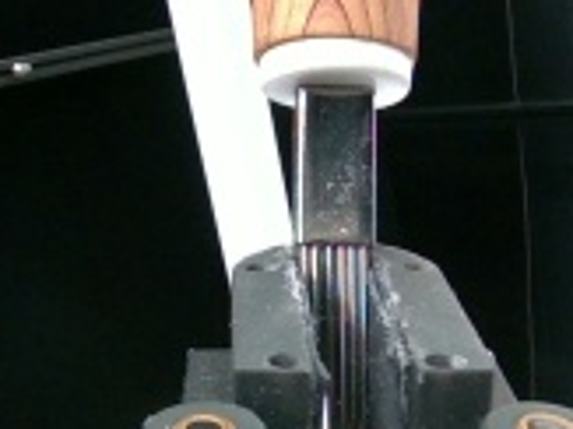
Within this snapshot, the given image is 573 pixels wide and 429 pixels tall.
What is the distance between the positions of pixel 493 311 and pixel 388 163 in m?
0.402

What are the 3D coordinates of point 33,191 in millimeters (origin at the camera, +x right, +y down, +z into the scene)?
(-401, -35, 1207)

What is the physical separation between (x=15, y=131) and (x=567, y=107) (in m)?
0.864

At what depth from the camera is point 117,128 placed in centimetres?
130.0

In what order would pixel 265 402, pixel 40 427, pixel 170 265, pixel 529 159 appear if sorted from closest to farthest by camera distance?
pixel 265 402 < pixel 40 427 < pixel 170 265 < pixel 529 159

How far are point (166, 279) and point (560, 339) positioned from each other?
89.8 centimetres

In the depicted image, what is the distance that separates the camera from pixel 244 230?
20.0 centimetres

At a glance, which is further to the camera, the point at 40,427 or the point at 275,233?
the point at 40,427

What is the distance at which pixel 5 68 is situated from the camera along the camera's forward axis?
111.6 cm

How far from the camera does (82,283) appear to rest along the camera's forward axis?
127.2 centimetres

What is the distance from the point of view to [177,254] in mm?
1393

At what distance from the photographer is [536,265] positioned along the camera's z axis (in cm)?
167.5

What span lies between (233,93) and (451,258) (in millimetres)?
1565

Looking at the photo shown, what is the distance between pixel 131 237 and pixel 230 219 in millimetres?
1158

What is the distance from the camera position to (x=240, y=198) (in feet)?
0.651

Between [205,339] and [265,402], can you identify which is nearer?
[265,402]

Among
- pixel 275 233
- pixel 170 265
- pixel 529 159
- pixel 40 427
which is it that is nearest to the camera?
pixel 275 233

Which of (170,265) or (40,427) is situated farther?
(170,265)

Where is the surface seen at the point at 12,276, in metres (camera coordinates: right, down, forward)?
(-0.432, 0.098, 1.190)

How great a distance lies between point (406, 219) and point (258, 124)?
1564 millimetres

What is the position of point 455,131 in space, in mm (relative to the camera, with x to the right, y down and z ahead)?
(347, -168, 1603)

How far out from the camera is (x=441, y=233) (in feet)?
5.573

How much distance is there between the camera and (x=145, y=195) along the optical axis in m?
1.342
